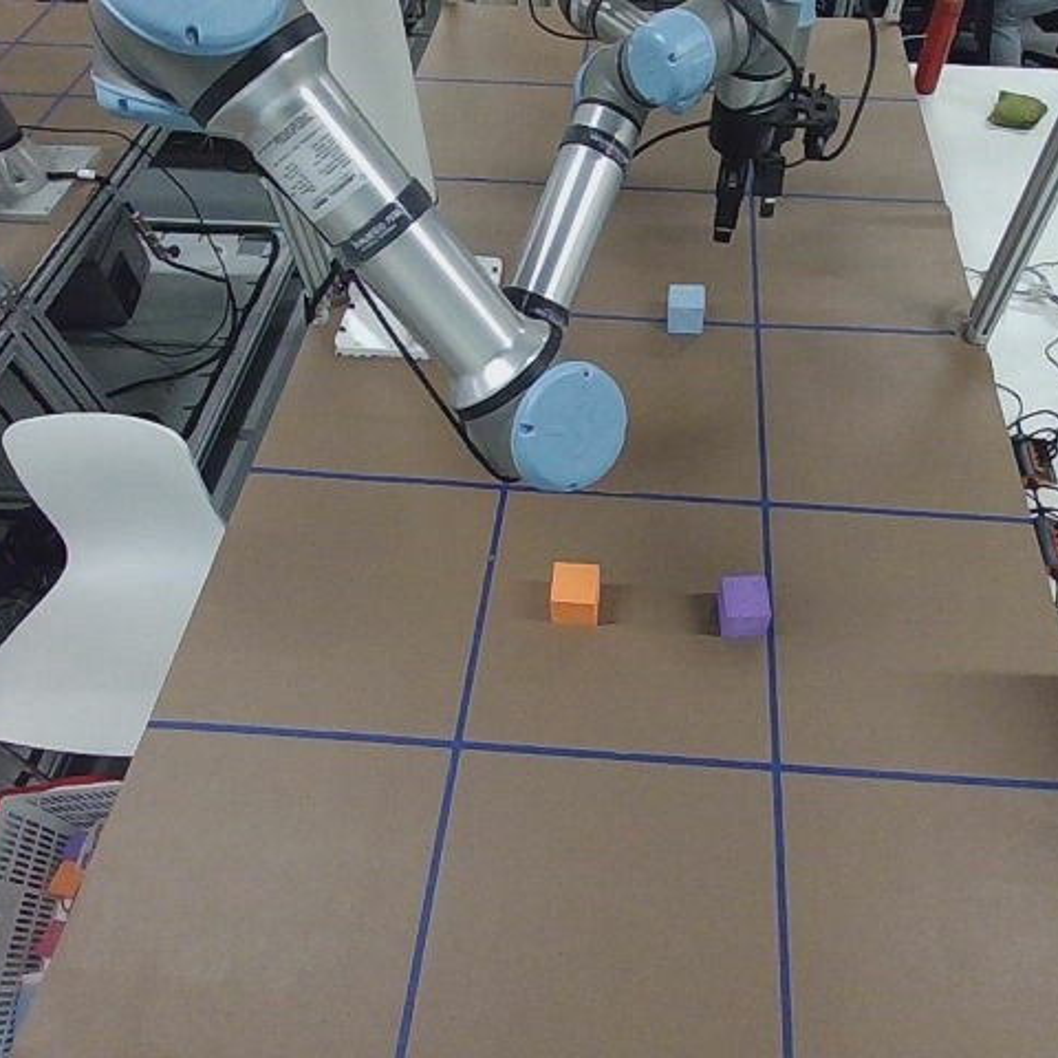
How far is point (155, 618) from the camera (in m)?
1.570
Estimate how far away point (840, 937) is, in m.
0.893
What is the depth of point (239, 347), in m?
2.440
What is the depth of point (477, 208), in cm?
165.2
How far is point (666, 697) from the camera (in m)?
1.055
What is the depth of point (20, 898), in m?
1.599
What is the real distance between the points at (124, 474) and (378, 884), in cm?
96.5
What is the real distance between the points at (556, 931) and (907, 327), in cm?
113.5
